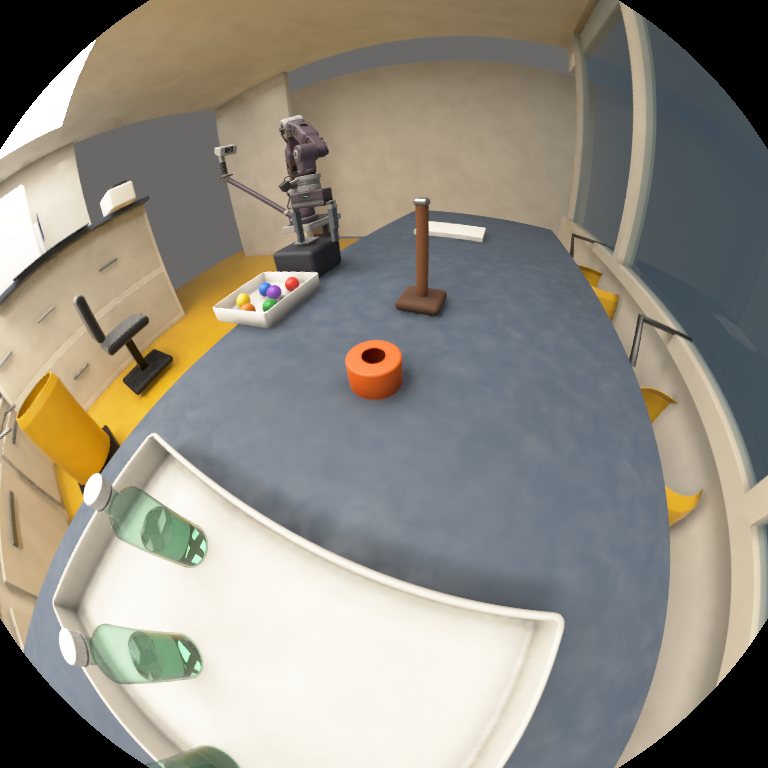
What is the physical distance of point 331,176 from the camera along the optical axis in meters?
3.565

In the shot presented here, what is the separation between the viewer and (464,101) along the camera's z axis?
208.3 centimetres

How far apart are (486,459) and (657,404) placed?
84.1 centimetres

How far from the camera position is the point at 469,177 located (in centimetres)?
291.9

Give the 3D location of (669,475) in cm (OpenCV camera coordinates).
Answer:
(86.8, 27.8, 45.8)

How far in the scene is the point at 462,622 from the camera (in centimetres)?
18.0

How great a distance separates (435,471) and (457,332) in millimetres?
298

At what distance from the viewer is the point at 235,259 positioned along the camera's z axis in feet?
13.918

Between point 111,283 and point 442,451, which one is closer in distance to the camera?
point 442,451

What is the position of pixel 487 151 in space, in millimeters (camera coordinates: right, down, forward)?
(1408, -3162, 2537)

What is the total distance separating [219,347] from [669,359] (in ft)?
4.500

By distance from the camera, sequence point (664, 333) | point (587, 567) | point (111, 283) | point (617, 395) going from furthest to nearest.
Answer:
point (111, 283), point (664, 333), point (617, 395), point (587, 567)

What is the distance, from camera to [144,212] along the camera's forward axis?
1698 millimetres

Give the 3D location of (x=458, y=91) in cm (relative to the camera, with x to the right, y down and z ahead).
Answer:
(99.6, -391.1, 198.9)

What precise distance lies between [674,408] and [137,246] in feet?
13.605

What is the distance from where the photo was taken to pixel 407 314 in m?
0.567

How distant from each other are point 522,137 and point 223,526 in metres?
4.425

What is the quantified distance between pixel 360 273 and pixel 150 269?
9.985ft

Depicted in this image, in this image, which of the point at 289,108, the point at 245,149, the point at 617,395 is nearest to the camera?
the point at 617,395

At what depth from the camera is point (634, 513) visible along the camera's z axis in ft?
0.729

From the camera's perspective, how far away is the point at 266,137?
8.152 ft

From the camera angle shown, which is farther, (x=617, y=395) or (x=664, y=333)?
(x=664, y=333)

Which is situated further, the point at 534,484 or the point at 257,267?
the point at 257,267
